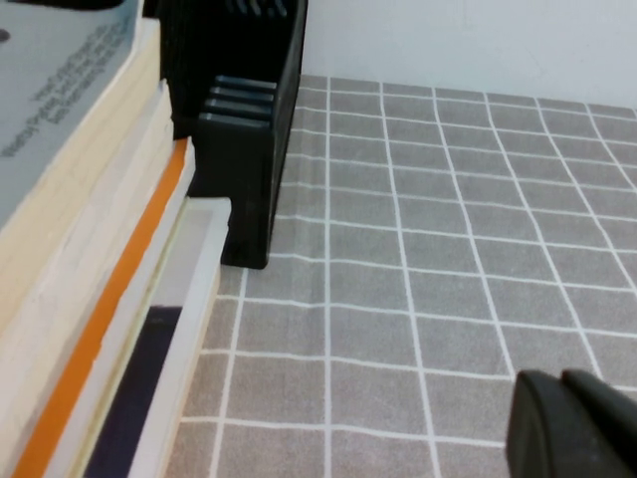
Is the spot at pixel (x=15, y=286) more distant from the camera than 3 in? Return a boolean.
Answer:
true
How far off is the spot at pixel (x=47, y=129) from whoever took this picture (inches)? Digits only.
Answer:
6.9
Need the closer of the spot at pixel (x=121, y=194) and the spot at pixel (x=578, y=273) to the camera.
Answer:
spot at pixel (x=121, y=194)
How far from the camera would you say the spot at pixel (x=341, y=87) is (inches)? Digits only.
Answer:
21.6
